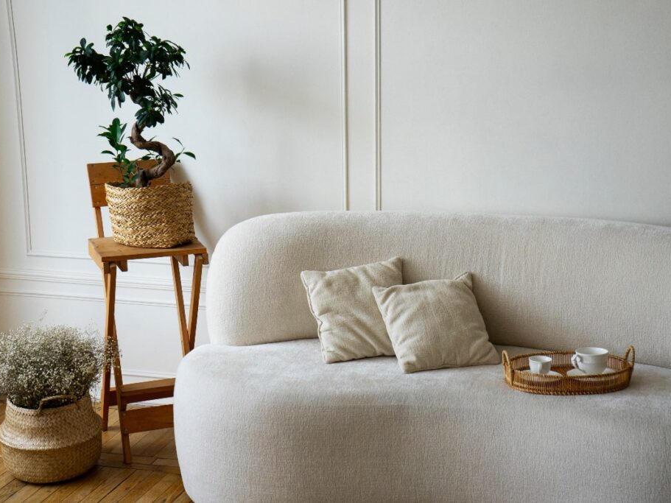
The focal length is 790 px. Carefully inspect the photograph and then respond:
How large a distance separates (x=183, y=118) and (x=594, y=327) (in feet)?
6.00

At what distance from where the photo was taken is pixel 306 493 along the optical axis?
2.35m

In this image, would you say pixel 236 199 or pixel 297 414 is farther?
pixel 236 199

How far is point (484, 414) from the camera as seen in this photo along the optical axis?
7.43 feet

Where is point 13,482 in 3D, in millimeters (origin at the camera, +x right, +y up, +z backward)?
(-1143, -818, -2796)

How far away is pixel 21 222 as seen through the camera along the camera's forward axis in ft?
11.7

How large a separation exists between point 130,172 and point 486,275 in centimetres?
141

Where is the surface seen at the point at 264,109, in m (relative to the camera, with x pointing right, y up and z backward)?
(-0.29, 0.58, -3.22)

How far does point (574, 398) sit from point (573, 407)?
0.21 feet

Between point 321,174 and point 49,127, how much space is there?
1.25 meters

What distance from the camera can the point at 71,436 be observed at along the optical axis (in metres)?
2.74

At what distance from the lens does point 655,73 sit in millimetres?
2755

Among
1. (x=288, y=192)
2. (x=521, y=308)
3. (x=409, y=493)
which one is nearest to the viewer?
(x=409, y=493)

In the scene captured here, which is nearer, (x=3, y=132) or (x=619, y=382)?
(x=619, y=382)

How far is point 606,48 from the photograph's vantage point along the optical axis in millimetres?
2793

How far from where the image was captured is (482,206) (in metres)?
3.04

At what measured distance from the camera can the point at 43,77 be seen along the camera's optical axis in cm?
342

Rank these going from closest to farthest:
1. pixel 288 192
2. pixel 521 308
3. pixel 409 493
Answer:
pixel 409 493 → pixel 521 308 → pixel 288 192

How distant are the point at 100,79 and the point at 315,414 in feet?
4.91

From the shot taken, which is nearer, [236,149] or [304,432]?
[304,432]

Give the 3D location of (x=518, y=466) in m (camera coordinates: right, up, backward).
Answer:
(0.51, -0.60, -2.20)

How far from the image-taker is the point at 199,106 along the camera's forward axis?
3280 millimetres

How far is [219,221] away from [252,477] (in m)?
1.28
